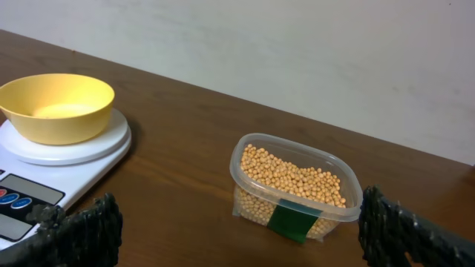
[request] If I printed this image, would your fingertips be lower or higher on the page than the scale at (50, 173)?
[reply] lower
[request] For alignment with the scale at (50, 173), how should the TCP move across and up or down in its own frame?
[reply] 207 mm left, 82 mm down
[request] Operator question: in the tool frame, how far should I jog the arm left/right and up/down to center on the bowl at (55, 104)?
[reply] 251 mm left, 31 mm down
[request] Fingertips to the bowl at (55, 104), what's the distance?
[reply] 352 mm
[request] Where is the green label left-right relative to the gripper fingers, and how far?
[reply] 63 mm right
